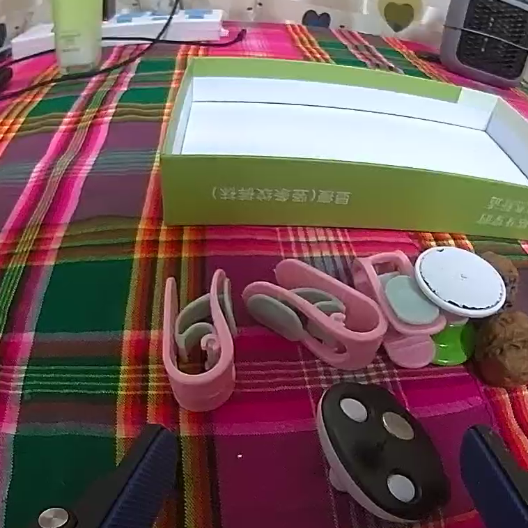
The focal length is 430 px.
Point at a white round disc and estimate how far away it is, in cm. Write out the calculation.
Pixel: (461, 281)
Edges: (419, 255), (500, 310)
Apparent span = √((500 - 419)² + (310 - 255)²) = 98 px
Physical span ≈ 3.4 cm
Distance from the camera = focal length · physical span / apparent span = 430 · 3.4 / 98 = 14.9 cm
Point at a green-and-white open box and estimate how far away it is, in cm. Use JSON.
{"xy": [367, 198], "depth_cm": 18.4}
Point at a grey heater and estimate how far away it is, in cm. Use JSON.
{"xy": [489, 27], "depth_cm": 39.2}
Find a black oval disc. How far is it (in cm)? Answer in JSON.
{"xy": [381, 455], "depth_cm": 10.6}
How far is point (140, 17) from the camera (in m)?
0.37
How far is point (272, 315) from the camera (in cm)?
14.5
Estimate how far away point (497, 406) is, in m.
0.15
